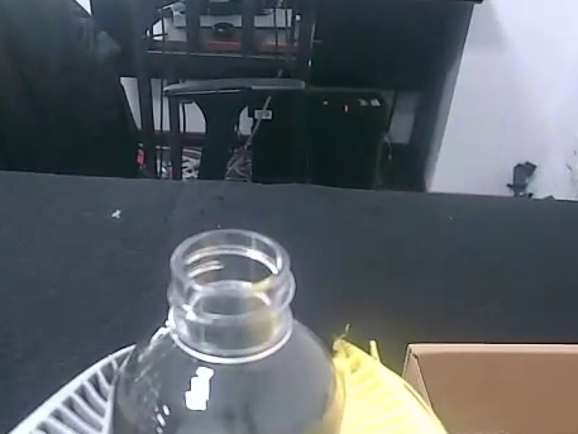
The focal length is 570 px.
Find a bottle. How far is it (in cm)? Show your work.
Pixel: (229, 413)
Edges: (116, 396), (342, 396)
Size in the image = 342 - 116 = 226 px
Actual size ≈ 4.1 cm
Depth = focal length * actual size / size in the image = 570 * 4.1 / 226 = 10.3 cm
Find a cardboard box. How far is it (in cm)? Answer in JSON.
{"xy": [549, 416], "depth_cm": 25.9}
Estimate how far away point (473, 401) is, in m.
0.25
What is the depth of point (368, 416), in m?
0.10
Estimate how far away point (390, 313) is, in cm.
34.8
